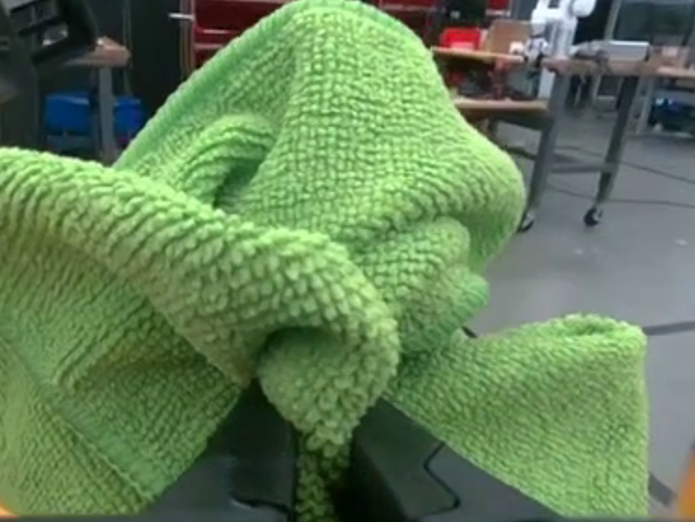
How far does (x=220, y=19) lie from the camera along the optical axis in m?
4.02

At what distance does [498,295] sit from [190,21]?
2653 millimetres

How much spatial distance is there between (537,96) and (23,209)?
3.78 m

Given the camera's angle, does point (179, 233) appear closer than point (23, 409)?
Yes

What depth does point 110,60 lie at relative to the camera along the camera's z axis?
2.29 metres

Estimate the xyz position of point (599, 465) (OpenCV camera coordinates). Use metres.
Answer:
(0.045, 0.037, 0.115)

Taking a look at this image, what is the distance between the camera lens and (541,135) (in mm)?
3588

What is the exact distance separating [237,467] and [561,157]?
4.08m

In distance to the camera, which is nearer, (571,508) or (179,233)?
(179,233)

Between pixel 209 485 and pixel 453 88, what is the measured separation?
388.9 centimetres

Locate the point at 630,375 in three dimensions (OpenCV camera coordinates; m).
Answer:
(0.051, 0.021, 0.118)

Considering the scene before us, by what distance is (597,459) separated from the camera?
0.378ft

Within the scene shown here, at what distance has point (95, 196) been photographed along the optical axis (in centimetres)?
8.3

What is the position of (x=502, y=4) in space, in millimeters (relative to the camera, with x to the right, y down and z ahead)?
(1102, -1876, 4730)

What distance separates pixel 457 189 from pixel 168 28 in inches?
172.66

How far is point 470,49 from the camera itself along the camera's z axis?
12.875ft

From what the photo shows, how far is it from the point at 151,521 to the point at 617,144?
4.17 metres

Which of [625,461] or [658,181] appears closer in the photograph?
[625,461]

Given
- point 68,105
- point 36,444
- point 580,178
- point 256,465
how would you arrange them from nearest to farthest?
point 256,465, point 36,444, point 68,105, point 580,178

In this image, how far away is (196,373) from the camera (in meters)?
0.10

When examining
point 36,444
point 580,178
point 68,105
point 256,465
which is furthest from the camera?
point 580,178

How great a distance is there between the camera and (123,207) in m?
0.08

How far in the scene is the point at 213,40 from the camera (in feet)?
13.24
